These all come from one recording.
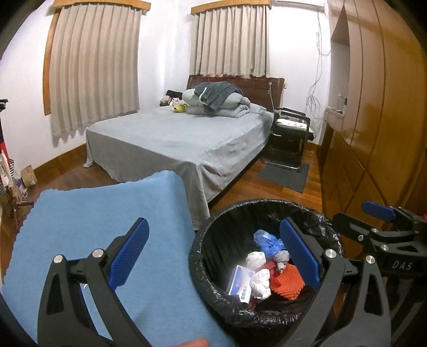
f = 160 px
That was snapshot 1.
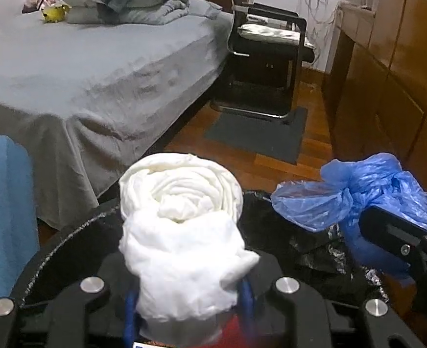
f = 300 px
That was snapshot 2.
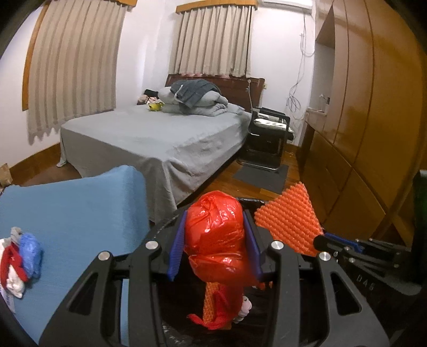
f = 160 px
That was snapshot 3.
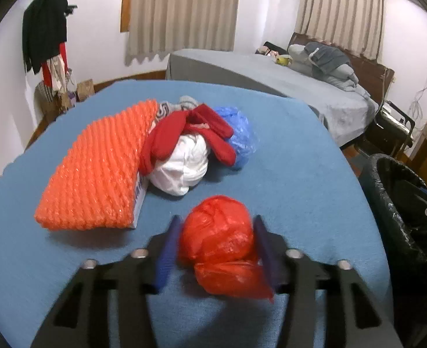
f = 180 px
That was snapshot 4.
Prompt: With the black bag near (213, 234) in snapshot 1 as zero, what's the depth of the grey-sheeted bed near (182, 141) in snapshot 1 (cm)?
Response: 60.0 cm more distance.

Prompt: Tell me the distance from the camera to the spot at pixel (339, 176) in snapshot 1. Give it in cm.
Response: It's roughly 93.6 cm from the lens.

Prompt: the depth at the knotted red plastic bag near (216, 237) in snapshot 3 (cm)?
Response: Looks like 9.7 cm.

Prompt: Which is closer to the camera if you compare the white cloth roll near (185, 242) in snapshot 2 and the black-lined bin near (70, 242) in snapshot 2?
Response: Closer: the white cloth roll

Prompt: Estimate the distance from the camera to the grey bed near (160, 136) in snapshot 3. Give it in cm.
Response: 84.8 cm or so.

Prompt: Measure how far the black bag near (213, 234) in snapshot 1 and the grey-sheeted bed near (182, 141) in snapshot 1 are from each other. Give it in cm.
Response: ~71.4 cm

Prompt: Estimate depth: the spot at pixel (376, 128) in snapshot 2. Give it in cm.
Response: The camera is 92.9 cm from the spot at pixel (376, 128) in snapshot 2.

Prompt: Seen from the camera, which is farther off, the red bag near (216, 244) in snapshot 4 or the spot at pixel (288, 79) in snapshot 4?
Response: The spot at pixel (288, 79) in snapshot 4 is farther.

